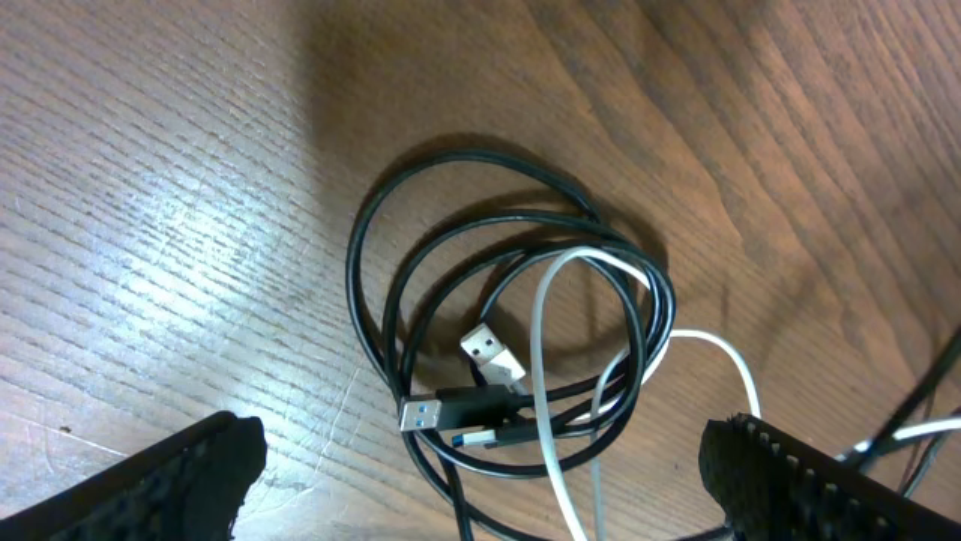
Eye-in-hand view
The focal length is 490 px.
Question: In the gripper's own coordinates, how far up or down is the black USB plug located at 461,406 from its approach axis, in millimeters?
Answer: down by 56

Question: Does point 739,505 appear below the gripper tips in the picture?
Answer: yes

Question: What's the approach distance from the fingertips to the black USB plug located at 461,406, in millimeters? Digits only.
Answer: 74

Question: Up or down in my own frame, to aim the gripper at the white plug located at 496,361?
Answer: down

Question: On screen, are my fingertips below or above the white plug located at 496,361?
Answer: below

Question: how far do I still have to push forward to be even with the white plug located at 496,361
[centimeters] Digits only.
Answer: 9.0

